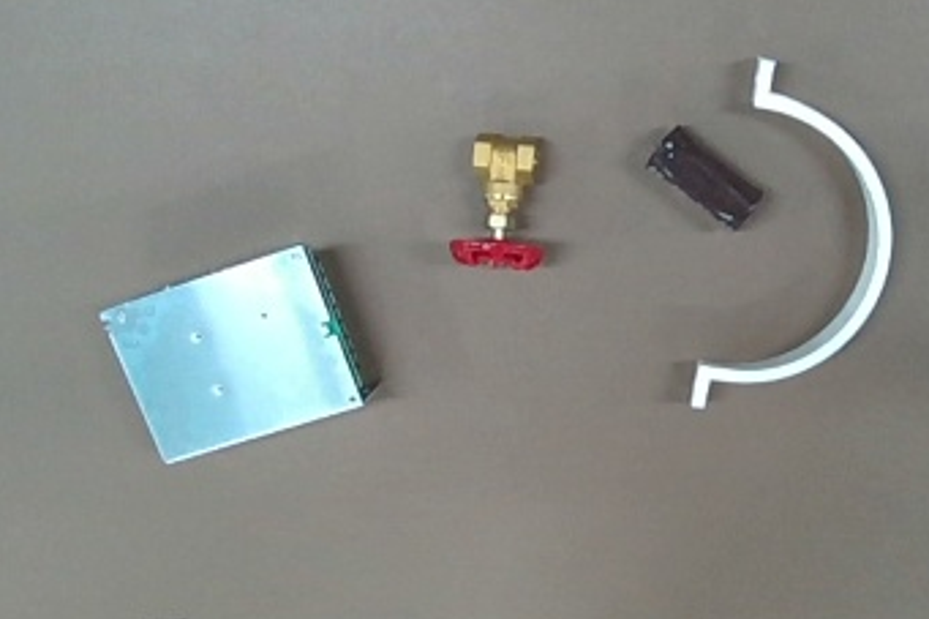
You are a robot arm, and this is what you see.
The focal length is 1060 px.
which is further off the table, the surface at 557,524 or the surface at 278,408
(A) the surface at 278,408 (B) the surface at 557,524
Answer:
A
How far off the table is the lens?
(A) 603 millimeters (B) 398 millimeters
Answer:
A
